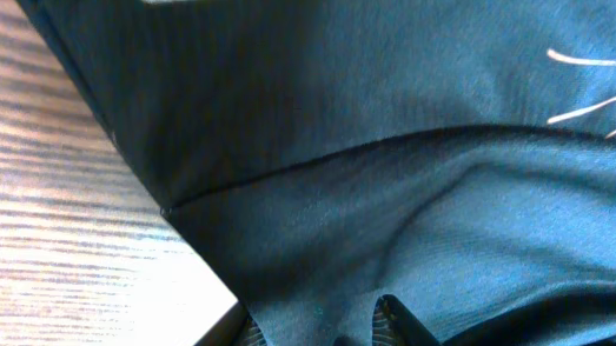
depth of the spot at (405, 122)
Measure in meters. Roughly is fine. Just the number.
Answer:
0.08
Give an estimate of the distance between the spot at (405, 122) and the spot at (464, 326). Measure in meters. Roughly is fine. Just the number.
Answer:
0.08
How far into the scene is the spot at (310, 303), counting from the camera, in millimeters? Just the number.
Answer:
102
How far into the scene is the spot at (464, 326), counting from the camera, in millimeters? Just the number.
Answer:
118
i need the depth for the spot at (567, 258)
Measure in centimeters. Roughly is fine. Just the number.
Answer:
11
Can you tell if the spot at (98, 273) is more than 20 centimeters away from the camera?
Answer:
No
